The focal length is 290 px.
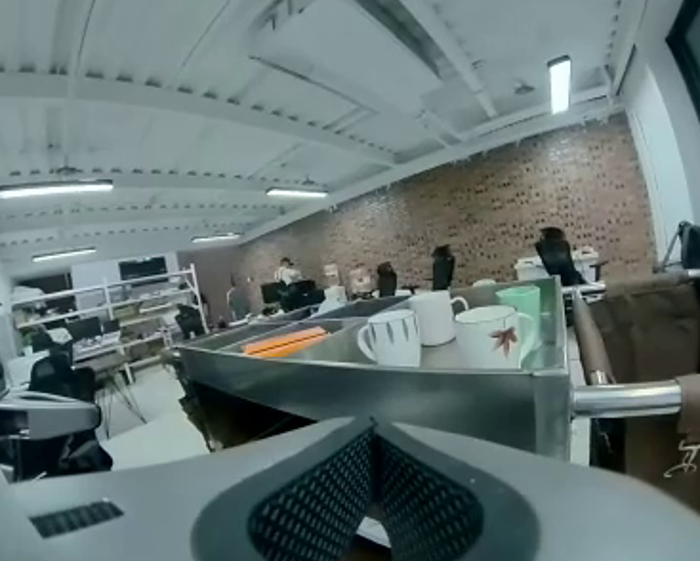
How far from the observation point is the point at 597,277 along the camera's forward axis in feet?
7.71

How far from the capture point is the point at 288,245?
627.2 cm

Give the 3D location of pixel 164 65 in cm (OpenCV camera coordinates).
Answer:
(-139.2, -155.5, 162.8)

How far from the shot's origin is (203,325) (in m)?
5.00

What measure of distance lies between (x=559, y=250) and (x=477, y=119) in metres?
2.17

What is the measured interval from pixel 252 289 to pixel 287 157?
122.58 inches

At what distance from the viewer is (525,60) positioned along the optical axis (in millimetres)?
2191

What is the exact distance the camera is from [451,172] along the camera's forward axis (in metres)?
4.02

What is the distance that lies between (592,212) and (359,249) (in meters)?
3.76

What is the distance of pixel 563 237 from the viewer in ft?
7.78

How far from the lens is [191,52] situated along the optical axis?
1591mm

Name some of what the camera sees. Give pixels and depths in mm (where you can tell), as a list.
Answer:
- green cup (519, 300)
- mugs (390, 338): 413 mm

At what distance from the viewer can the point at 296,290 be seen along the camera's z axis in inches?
126.08

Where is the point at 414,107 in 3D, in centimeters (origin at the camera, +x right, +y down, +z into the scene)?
(60.9, -167.9, 248.4)

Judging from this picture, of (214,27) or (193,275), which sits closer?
(214,27)

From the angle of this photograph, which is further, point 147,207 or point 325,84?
point 147,207

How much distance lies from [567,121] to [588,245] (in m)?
1.68

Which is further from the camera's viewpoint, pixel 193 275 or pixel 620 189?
pixel 193 275
